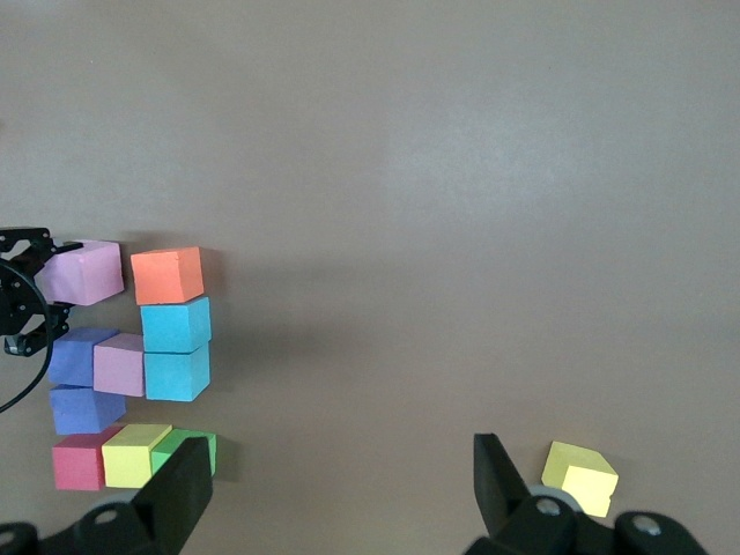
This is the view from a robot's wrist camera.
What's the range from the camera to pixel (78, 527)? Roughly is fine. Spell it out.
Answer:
One hundred millimetres.
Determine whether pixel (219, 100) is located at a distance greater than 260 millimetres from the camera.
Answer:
Yep.
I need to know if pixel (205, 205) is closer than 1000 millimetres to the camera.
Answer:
Yep.
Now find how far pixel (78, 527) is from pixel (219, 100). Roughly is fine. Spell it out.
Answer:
Five hundred forty-seven millimetres.
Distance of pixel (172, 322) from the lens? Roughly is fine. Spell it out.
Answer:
Five hundred forty-three millimetres.
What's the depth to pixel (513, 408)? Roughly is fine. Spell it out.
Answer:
Five hundred ninety-three millimetres.
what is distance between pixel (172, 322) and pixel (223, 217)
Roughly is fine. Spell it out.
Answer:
One hundred forty-five millimetres.
